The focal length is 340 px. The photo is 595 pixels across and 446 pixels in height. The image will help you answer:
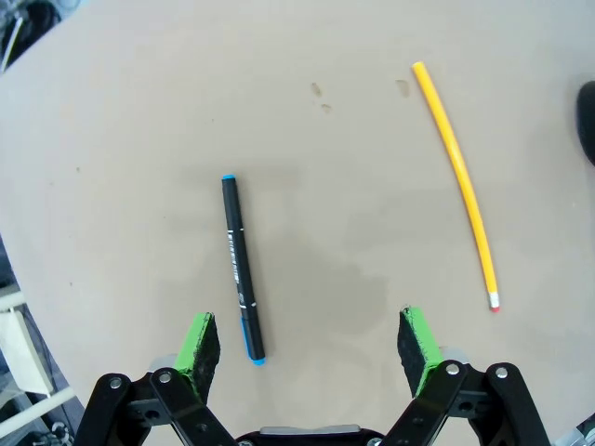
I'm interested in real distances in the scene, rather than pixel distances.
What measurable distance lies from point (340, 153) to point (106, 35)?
0.693 feet

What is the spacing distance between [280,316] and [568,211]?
0.800 ft

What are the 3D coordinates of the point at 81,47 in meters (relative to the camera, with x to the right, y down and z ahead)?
(-0.180, -0.150, 0.212)

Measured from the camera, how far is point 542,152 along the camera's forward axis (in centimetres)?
20.4

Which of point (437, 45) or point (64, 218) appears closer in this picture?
point (437, 45)

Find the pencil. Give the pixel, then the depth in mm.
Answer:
(460,181), 208 mm

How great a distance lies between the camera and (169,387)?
87mm

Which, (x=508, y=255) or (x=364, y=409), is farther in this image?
(x=364, y=409)

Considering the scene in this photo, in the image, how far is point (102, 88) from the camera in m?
0.216

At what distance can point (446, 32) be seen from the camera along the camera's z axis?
0.197 m

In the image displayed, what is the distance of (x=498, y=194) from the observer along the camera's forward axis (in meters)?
0.211

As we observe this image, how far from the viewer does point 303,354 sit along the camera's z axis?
0.769 feet

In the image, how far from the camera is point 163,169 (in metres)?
0.222

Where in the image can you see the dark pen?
(240, 269)

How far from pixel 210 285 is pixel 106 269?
0.089m

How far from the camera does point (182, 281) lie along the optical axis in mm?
232

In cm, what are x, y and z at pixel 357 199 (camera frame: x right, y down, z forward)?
(4.0, -1.8, 21.7)

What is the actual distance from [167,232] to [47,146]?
14.0 cm
